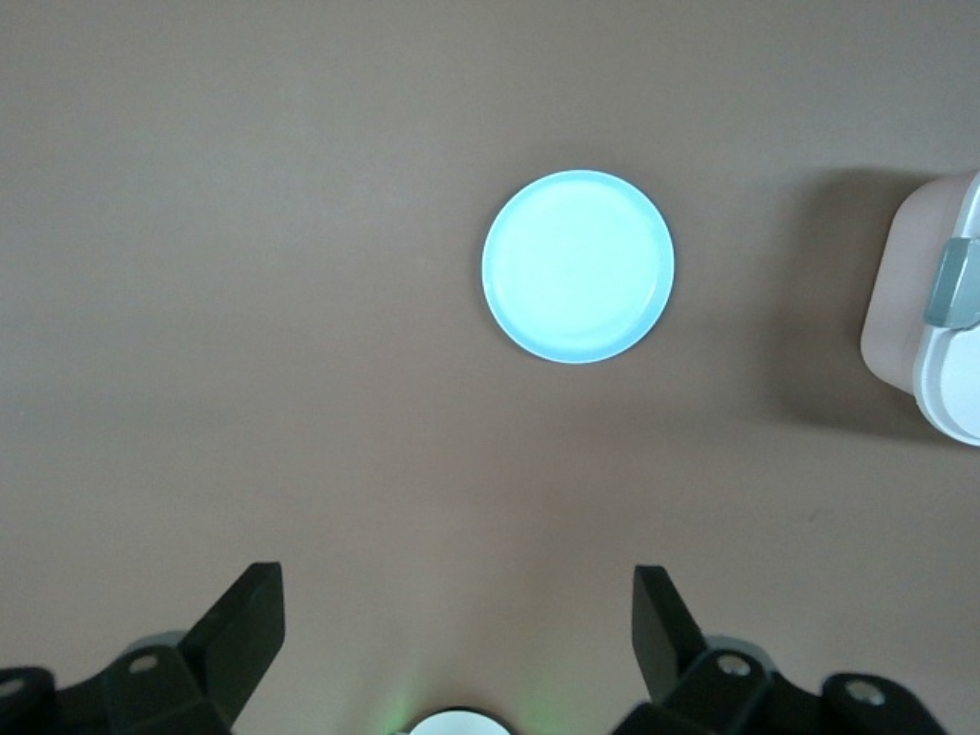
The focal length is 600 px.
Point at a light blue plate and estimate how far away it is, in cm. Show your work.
Position in the image: (579, 248)
Edges: (578, 170), (578, 363)
Size in the image = 363 - 170 = 193 px
Real size ≈ 18.6 cm
Depth = focal length * real size / size in the image = 600 * 18.6 / 193 = 57.8 cm
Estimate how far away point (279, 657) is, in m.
0.71
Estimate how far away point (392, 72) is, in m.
0.57
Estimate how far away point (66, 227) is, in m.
0.62
